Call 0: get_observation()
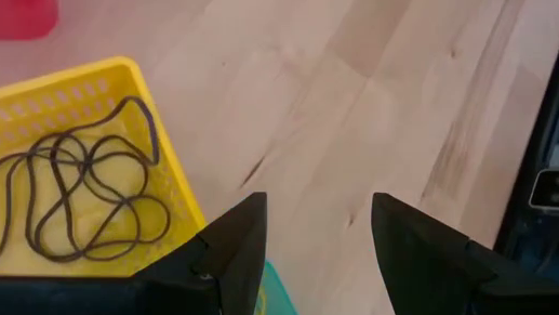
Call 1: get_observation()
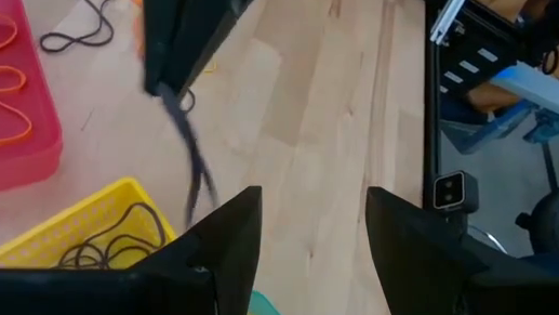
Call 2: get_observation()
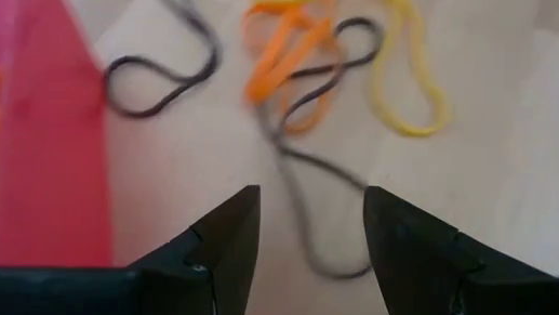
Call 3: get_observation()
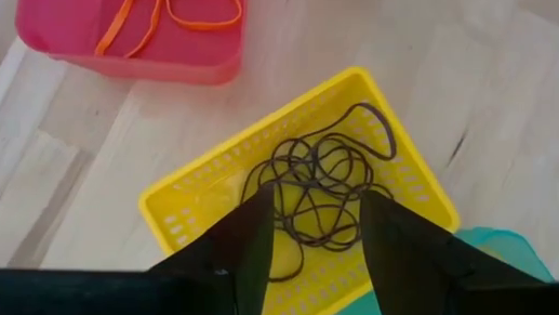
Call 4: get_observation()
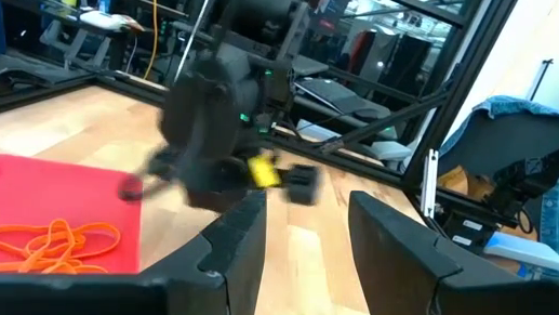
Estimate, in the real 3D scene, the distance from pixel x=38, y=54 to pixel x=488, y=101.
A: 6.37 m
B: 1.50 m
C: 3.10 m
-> C
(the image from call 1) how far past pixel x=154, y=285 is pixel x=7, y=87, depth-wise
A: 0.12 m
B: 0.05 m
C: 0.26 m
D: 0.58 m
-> C
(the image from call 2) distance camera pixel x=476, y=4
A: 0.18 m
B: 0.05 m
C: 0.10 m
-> A
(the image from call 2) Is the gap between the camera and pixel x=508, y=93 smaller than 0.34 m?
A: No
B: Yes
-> B
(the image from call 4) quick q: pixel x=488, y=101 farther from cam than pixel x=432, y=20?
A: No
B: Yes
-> A
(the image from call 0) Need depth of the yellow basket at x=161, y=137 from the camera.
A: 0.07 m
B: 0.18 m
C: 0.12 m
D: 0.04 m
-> B
